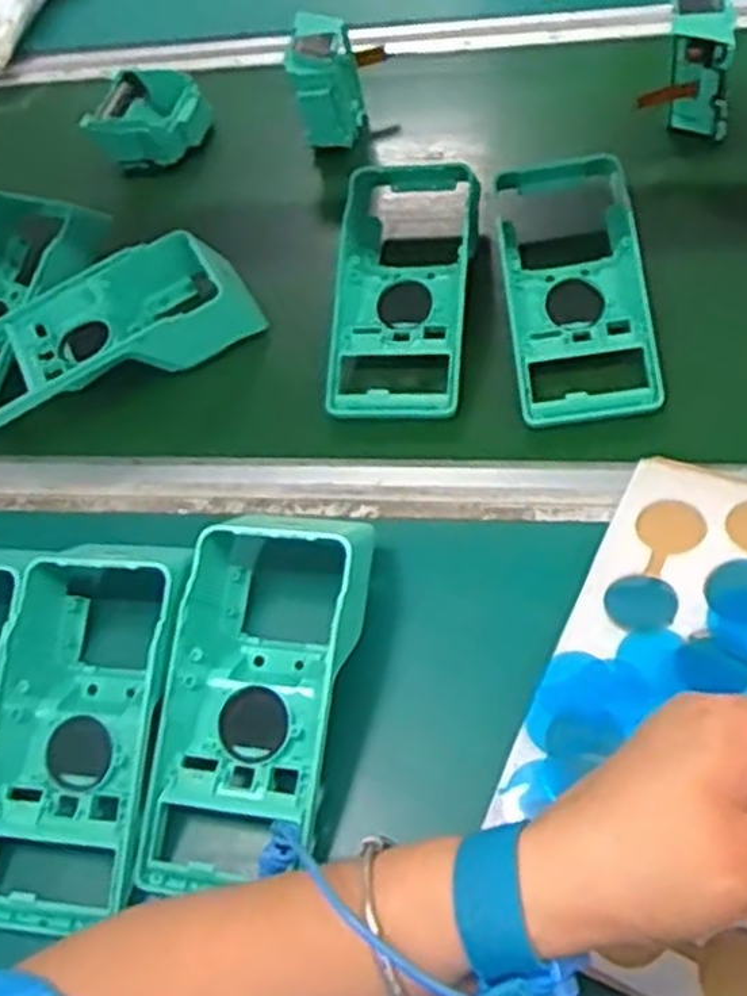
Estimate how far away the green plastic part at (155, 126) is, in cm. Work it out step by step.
Edges: (79, 121), (214, 121)
Actual size ≈ 10.8 cm
Size in the image = 214 - 79 = 135 px
Focal length ≈ 960 px
Depth = focal length × actual size / size in the image = 960 × 10.8 / 135 = 76.8 cm
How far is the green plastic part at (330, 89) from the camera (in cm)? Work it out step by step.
Edges: (304, 11), (345, 149)
Actual size ≈ 10.6 cm
Size in the image = √((345 - 304)² + (149 - 11)²) = 144 px
Depth = focal length × actual size / size in the image = 960 × 10.6 / 144 = 70.7 cm
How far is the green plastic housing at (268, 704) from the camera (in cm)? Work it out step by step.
Edges: (288, 516), (214, 886)
Actual size ≈ 18.3 cm
Size in the image = √((288 - 214)² + (886 - 516)²) = 377 px
Depth = focal length × actual size / size in the image = 960 × 18.3 / 377 = 46.6 cm
